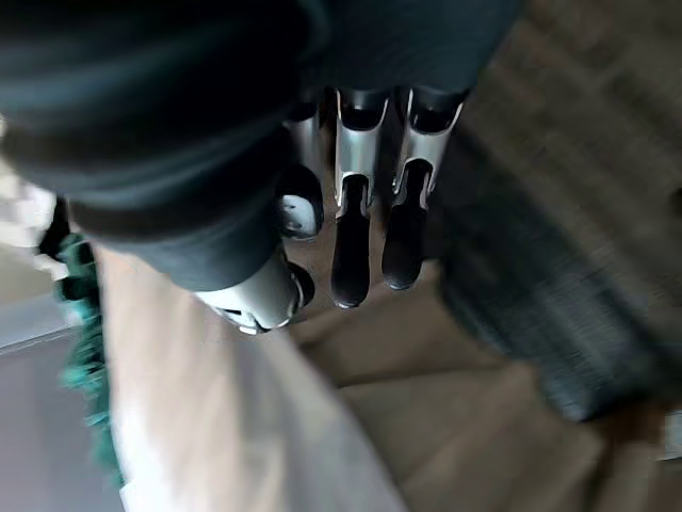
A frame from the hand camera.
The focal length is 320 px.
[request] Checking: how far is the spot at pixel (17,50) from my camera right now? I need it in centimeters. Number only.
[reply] 3.5
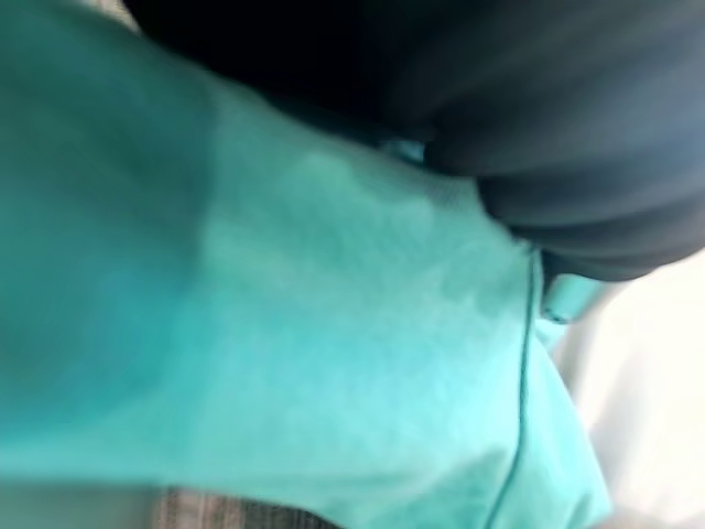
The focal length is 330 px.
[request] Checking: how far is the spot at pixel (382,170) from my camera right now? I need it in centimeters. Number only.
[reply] 7.5
